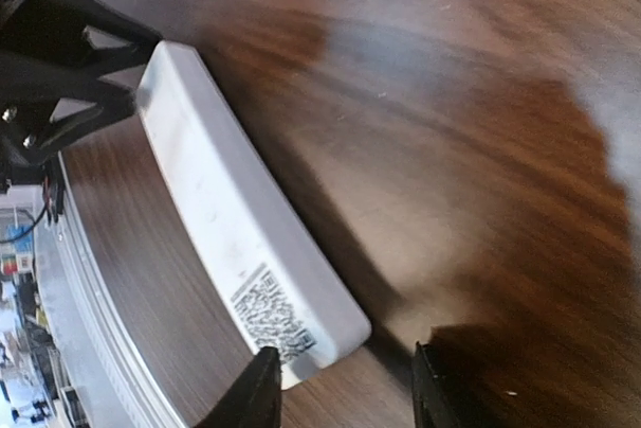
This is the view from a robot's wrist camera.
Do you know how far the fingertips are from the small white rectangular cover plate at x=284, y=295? 27 mm
